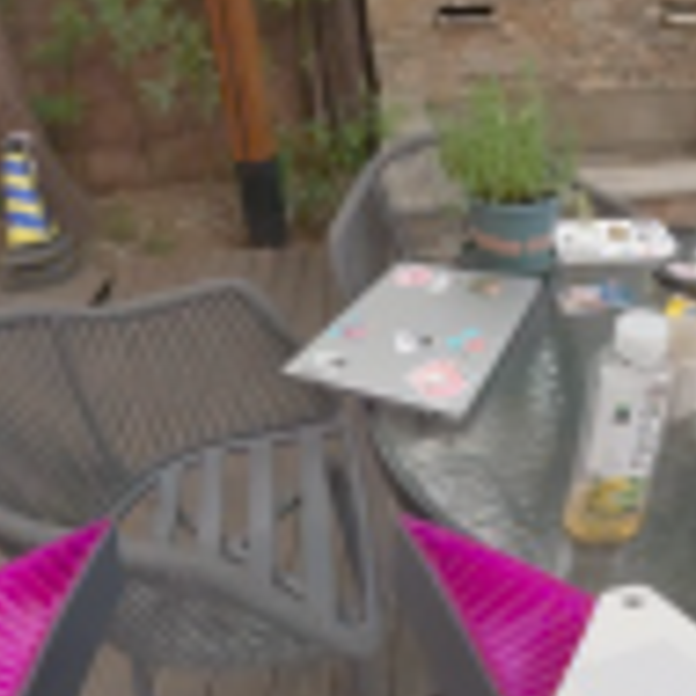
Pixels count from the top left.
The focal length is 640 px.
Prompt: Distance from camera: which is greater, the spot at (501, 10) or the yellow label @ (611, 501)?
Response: spot at (501, 10)

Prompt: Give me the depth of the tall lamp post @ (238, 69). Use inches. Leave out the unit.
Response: 96.0

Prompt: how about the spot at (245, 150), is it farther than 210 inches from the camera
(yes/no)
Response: no

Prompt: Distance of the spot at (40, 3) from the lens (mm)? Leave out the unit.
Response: 2707

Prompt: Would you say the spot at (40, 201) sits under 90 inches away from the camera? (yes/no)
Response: no

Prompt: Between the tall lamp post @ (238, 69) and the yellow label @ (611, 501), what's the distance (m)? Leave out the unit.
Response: 2.415

